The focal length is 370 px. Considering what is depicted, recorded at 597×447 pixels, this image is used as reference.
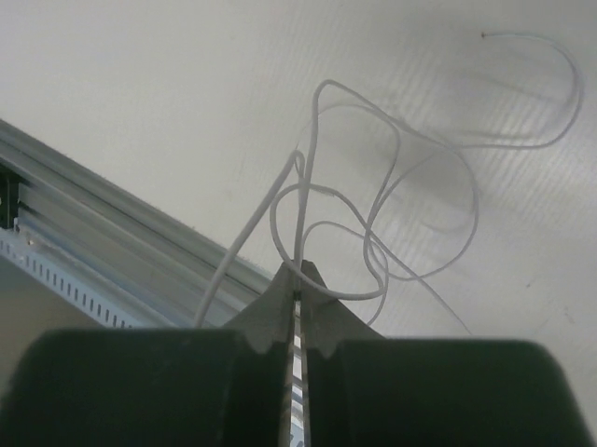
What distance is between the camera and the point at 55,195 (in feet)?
1.195

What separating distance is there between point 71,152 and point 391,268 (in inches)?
12.07

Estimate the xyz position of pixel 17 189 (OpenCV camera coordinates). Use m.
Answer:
(-0.302, -0.042, 0.385)

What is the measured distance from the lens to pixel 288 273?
0.123 metres

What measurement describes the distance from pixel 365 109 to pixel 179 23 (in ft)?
0.490

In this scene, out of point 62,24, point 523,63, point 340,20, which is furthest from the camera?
point 62,24

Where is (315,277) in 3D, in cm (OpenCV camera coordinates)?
(0.5, 1.7, 12.2)

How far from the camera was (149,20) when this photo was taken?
0.267m

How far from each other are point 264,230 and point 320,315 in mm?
199

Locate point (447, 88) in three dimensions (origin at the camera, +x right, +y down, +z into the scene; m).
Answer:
(0.085, -0.081, 0.208)

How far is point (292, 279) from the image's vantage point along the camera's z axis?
116mm

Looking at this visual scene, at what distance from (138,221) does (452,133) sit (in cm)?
27.1

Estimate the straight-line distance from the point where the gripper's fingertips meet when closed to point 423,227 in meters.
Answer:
0.121

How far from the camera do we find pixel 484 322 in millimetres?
240

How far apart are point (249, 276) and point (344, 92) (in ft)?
0.532

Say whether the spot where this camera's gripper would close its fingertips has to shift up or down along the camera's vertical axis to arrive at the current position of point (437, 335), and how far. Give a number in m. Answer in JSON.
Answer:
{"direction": "down", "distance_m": 0.058}

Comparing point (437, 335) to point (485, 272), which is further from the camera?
point (437, 335)

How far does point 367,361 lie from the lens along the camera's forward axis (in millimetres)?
32

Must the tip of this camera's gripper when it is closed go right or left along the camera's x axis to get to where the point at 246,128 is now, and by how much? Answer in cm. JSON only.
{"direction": "left", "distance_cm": 3.7}

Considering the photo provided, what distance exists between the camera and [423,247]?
0.789ft

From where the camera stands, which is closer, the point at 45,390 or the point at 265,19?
the point at 45,390

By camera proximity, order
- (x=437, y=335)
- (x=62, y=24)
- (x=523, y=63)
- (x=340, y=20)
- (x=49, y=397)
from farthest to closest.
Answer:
(x=62, y=24), (x=437, y=335), (x=340, y=20), (x=523, y=63), (x=49, y=397)

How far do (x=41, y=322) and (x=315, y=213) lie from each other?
0.399 metres

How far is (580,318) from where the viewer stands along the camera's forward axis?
217 millimetres

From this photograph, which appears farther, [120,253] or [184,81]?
[120,253]

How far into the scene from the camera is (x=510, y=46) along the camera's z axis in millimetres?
191

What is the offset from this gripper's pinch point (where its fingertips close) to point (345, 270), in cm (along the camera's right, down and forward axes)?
(3.5, 1.3, 11.8)
